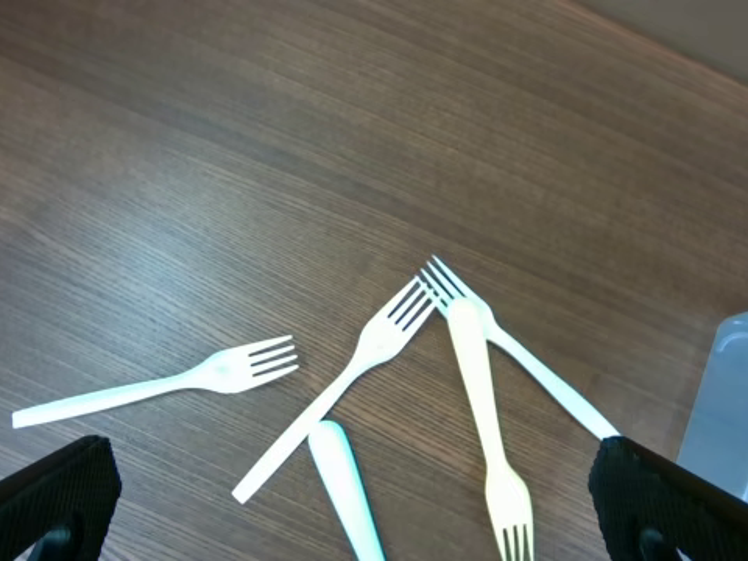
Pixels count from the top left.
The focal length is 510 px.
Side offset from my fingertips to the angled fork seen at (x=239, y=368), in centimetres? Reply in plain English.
It comes to 7.3 cm to the left.
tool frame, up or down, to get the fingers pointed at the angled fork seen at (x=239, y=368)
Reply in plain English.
For pointing at the angled fork seen at (x=239, y=368), the required vertical shift in the tool frame is down.
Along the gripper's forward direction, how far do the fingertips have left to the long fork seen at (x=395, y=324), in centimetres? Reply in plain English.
21.1 cm along the approach axis.
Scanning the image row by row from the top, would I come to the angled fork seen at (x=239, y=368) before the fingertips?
Yes.
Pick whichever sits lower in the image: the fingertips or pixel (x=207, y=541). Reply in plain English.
Pixel (x=207, y=541) is lower in the image.
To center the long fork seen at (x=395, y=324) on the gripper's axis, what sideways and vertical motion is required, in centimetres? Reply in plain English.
The in-plane displacement from the gripper axis to the long fork seen at (x=395, y=324) amounts to 2.3 cm to the right and 9.7 cm down.
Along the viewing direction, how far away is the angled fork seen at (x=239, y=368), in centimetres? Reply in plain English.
The angled fork seen at (x=239, y=368) sits about 30.9 cm away.
